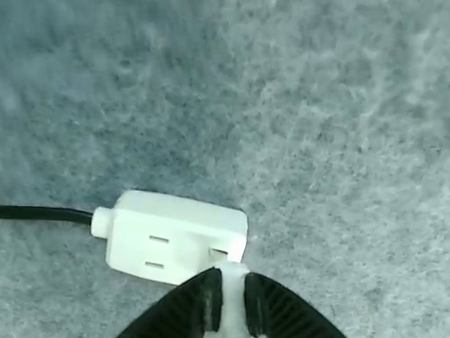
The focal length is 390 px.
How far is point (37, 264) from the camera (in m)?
0.16
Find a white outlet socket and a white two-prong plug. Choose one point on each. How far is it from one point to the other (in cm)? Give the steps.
White outlet socket: pixel (171, 236), depth ≈ 13.7 cm
White two-prong plug: pixel (232, 328), depth ≈ 11.1 cm
Gap across the image ≈ 3.4 cm
Depth gap = 13.7 − 11.1 = 2.6 cm
Straight-line distance = √(gap across the image² + depth gap²) = √(3.4² + 2.6²) = 4.3 cm
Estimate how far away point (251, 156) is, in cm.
13.9
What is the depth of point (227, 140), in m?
0.14
